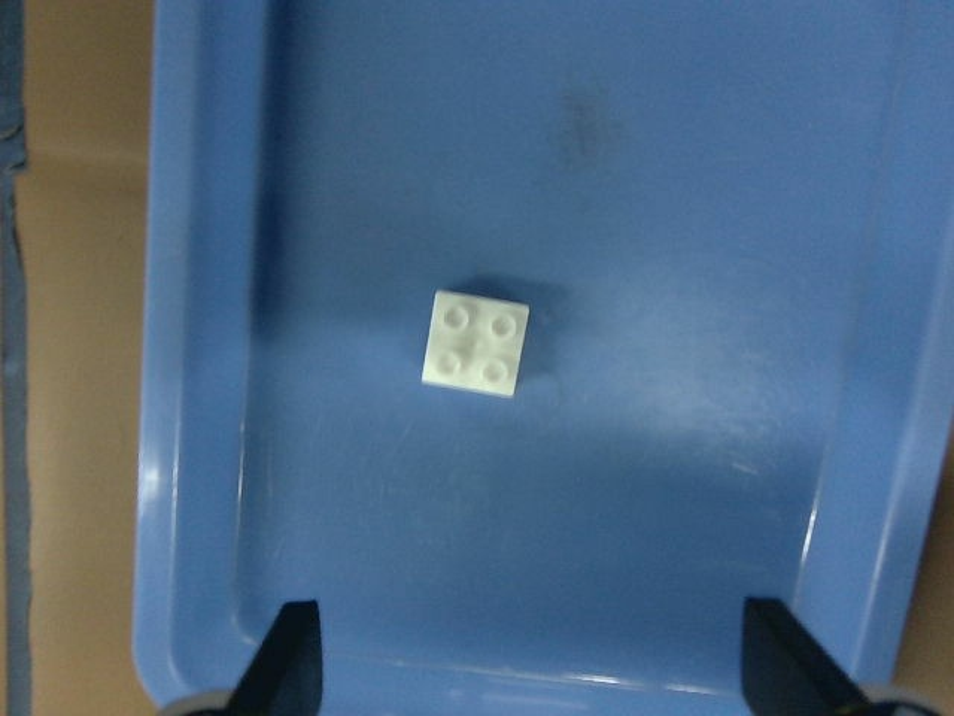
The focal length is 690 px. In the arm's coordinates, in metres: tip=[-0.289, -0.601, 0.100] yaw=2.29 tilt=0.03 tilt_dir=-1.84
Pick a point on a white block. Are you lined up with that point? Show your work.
White block: pixel (474, 339)
Spot straight below the gripper: (519, 484)
Offset right in the image ~ -0.015 m
Offset up in the image ~ 0.059 m
Image right, in the arm's axes = (cos(yaw), sin(yaw)) = (cos(2.29), sin(2.29)) = (-0.659, 0.752)
Image up, in the arm's axes = (-sin(yaw), cos(yaw)) = (-0.752, -0.659)
Move = offset right * image right + offset up * image up = -0.015 * (-0.659, 0.752) + 0.059 * (-0.752, -0.659) = (-0.034, -0.050) m
Target = tip + move = (-0.289, -0.601) + (-0.034, -0.050) = (-0.323, -0.651) m
Distance to move = sqrt((-0.034)**2 + (-0.050)**2) = 0.060 m
Lined up (within 0.02 m)? 0.060 >= 0.02, so no
